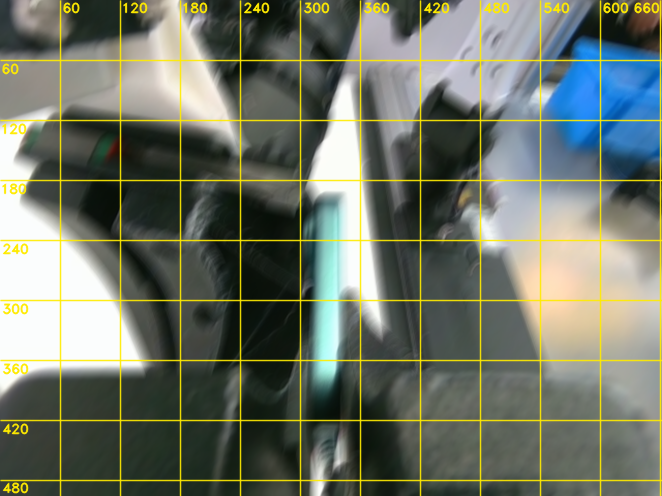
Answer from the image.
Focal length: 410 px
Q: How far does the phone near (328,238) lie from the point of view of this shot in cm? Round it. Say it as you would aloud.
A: twelve centimetres
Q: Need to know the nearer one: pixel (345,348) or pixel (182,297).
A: pixel (345,348)
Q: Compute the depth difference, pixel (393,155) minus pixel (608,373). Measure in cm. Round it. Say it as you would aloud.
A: fourteen centimetres
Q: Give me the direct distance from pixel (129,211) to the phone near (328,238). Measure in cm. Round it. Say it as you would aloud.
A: five centimetres
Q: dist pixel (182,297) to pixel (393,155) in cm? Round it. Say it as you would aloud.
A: fifty centimetres
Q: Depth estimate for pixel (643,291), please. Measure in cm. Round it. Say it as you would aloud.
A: fifty-two centimetres
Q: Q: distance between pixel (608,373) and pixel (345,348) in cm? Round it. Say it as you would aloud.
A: forty-seven centimetres
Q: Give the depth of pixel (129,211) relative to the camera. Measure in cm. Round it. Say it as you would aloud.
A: ten centimetres
